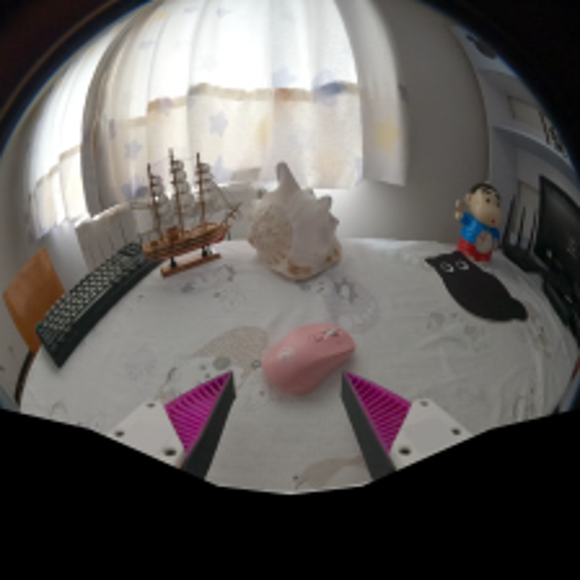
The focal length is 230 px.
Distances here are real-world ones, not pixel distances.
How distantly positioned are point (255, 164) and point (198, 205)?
339mm

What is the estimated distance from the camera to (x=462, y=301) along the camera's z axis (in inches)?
12.93

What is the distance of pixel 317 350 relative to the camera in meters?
0.23

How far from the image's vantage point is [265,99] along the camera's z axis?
505 millimetres

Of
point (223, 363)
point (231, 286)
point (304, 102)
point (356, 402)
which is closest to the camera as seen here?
point (356, 402)

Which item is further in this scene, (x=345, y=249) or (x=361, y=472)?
(x=345, y=249)

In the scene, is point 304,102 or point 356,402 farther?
point 304,102

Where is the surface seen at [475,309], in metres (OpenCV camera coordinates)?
(0.338, 0.037, 0.307)

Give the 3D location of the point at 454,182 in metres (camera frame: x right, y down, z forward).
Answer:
(0.630, -0.409, 0.617)

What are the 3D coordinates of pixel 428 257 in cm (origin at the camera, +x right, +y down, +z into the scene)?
(32.9, -7.5, 46.4)

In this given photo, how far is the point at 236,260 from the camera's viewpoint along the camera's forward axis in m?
0.45

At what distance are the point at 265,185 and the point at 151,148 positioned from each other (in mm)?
405

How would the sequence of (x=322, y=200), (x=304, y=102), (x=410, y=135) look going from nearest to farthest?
(x=322, y=200) → (x=304, y=102) → (x=410, y=135)

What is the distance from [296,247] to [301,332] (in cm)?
17.6

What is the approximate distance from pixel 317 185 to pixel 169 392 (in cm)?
60.3

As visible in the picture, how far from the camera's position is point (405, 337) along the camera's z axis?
0.28m

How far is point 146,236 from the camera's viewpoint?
1.125 ft

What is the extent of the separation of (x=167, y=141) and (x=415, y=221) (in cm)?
90.7

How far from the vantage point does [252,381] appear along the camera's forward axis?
22.8cm

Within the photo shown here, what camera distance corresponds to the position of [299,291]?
365mm

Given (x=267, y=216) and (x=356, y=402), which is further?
(x=267, y=216)

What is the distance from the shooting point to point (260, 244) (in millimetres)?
420

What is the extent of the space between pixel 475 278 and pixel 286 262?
430 millimetres
